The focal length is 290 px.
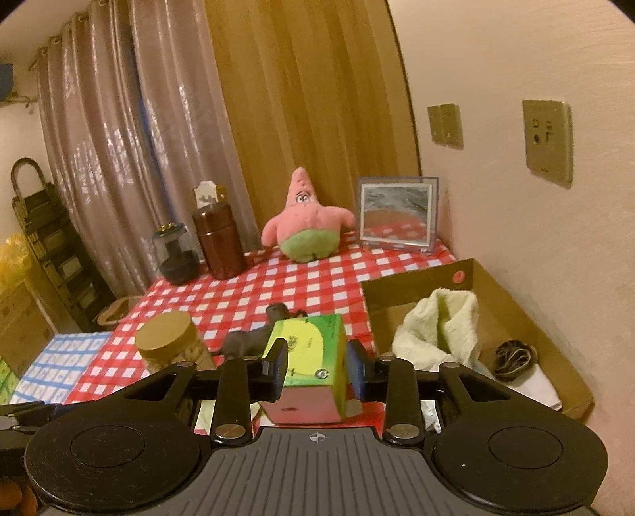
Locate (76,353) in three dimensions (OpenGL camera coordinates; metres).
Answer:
(-1.191, -0.393, -1.075)

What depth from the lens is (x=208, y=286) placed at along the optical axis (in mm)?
767

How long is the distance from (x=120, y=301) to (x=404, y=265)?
7.578ft

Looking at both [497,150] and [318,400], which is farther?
[497,150]

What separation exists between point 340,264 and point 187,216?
141.3 centimetres

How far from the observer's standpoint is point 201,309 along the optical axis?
2.196 ft

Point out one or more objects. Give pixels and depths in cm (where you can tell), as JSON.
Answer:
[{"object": "dark grey sock", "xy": [246, 341], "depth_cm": 48.8}, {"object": "cream towel", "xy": [441, 330], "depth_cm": 32.3}, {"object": "pink star plush", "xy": [308, 222], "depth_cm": 71.5}, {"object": "green tissue pack", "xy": [314, 349], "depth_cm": 34.8}, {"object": "dark hair tie", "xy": [514, 353]}, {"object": "cardboard box", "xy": [413, 286], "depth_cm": 50.2}]

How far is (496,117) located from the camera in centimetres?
32.3

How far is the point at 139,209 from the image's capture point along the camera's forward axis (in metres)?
1.72

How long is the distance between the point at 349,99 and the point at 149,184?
146.7 cm

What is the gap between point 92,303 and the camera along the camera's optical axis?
1.96 m

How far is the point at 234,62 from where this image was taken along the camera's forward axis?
0.65 m

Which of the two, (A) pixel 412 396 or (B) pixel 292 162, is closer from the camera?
(A) pixel 412 396

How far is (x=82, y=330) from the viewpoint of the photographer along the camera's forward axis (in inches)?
68.03

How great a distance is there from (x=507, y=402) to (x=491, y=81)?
0.43m

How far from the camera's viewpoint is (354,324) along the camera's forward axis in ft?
1.66

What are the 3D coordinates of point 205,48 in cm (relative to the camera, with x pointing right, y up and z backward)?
(-65.8, 133.2, -128.2)
